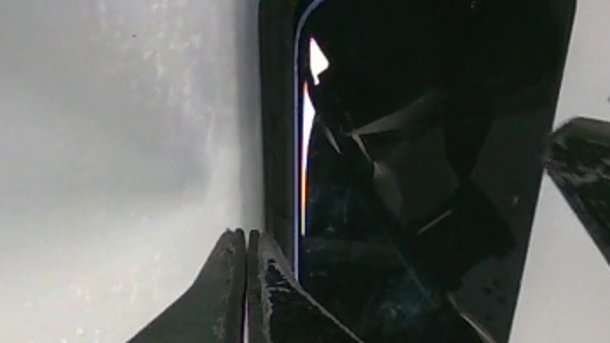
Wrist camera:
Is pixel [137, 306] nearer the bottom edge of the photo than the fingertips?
yes
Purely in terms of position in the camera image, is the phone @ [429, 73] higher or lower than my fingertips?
higher
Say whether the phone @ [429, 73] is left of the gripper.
no
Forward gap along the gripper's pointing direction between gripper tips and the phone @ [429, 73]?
about 3.1cm
